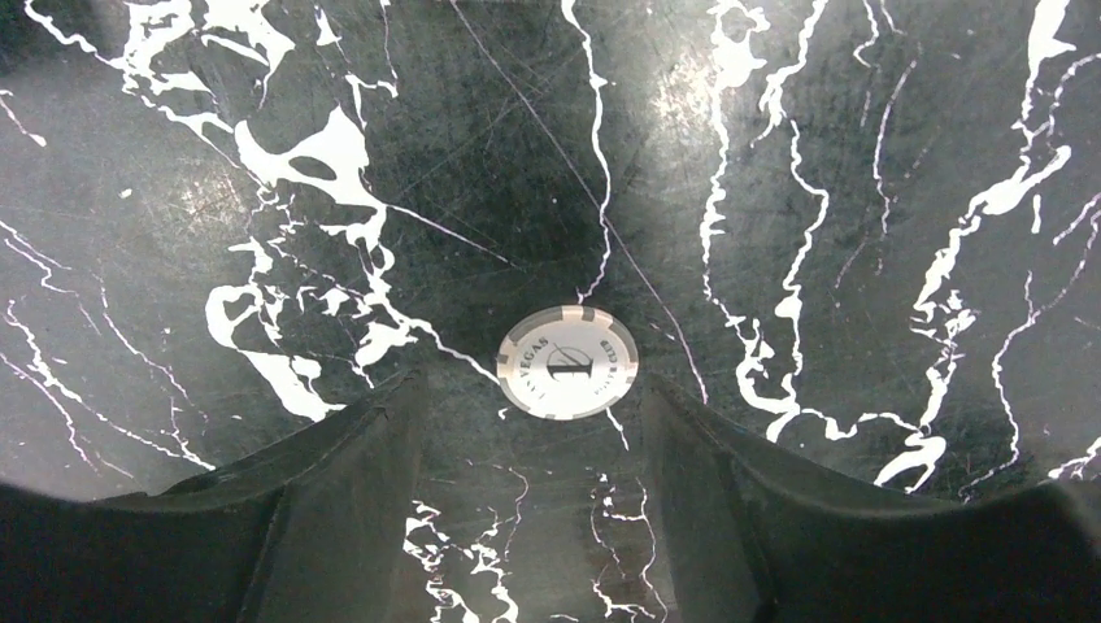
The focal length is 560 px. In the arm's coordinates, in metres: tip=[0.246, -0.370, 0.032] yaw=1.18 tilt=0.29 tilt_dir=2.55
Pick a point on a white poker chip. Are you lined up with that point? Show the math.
White poker chip: at (568, 357)
Where the gripper would land: (529, 360)
Gap right in the picture ≈ 0.011 m
Gap up in the picture ≈ 0.000 m
Picture right, in the arm's axes = (cos(yaw), sin(yaw)) = (cos(1.18), sin(1.18)) = (0.381, 0.925)
Picture up, in the arm's axes = (-sin(yaw), cos(yaw)) = (-0.925, 0.381)
Move = gap right × picture right + gap up × picture up = 0.011 × (0.381, 0.925) + 0.000 × (-0.925, 0.381) = (0.004, 0.010) m
Goal = tip + move = (0.246, -0.370) + (0.004, 0.010) = (0.250, -0.360) m
Length of the move = √(0.004² + 0.010²) = 0.011 m
Lined up (within 0.02 m)? 0.011 < 0.02, so yes
